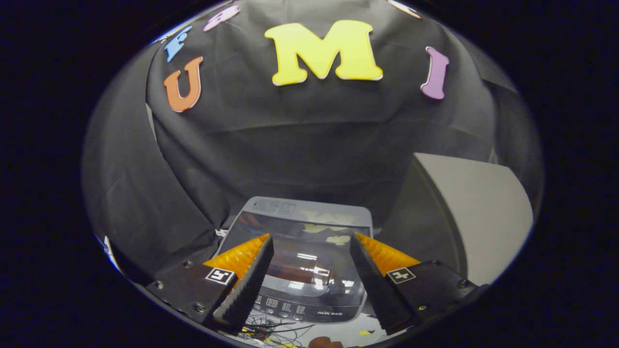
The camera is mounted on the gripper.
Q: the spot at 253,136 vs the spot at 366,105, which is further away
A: The spot at 253,136.
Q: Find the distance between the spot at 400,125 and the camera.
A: 379 mm.
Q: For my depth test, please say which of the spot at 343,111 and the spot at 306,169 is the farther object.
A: The spot at 306,169.
